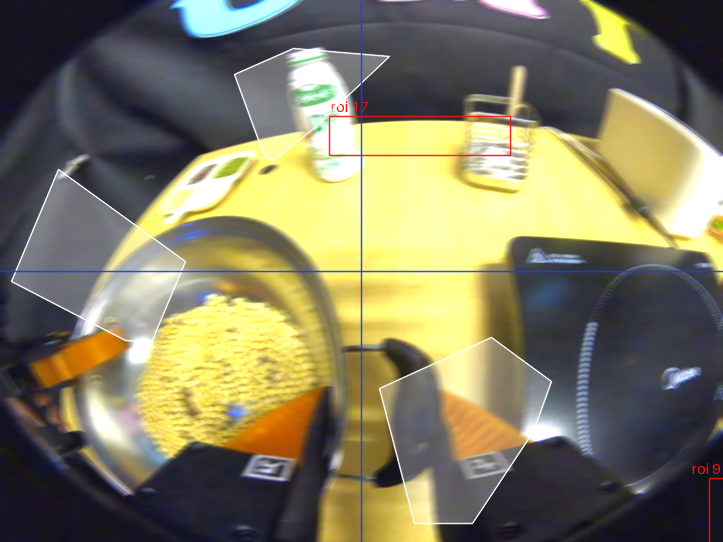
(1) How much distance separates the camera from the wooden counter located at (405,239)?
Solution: Along the camera's viewing axis, the wooden counter located at (405,239) is 27.5 centimeters out.
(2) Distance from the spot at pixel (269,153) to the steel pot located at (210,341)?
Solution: A straight line from the steel pot located at (210,341) to the spot at pixel (269,153) would be 43.2 centimeters long.
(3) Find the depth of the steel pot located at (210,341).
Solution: The picture puts the steel pot located at (210,341) at a depth of 21.2 centimeters.
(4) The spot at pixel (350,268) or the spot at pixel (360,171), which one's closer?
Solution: Comparing the spot at pixel (360,171) and the spot at pixel (350,268), the smaller distance from the camera belongs to the spot at pixel (350,268).
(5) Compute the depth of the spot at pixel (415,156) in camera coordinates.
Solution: The depth of the spot at pixel (415,156) is 37.9 centimeters.
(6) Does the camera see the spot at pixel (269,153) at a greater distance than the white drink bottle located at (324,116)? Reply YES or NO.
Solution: YES.
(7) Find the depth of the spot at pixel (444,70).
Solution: The spot at pixel (444,70) is at a depth of 43.3 centimeters.
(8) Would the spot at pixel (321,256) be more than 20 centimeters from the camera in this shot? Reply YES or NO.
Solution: YES.
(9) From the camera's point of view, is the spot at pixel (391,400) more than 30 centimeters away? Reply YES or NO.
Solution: NO.
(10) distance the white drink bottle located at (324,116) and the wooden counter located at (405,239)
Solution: Taking depth into account, the white drink bottle located at (324,116) and the wooden counter located at (405,239) are 19.1 centimeters apart.
